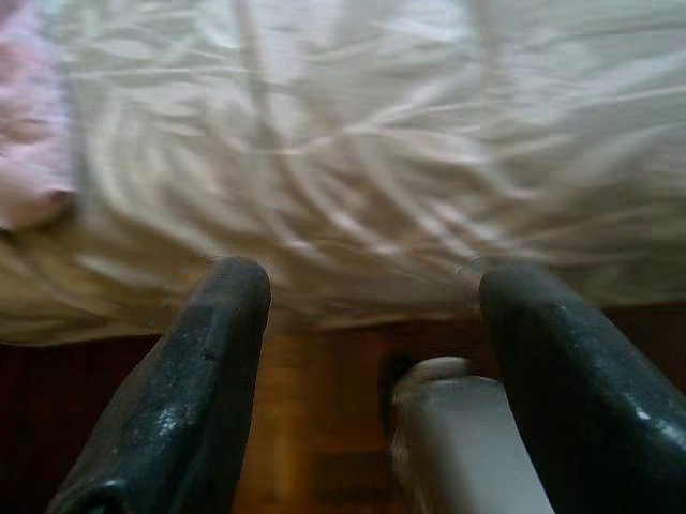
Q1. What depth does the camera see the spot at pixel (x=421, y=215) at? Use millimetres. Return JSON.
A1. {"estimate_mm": 255}

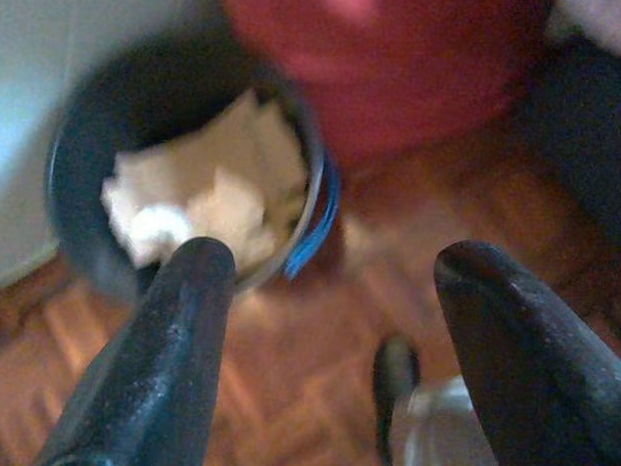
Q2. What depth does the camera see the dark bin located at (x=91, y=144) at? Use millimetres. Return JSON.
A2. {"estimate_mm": 481}

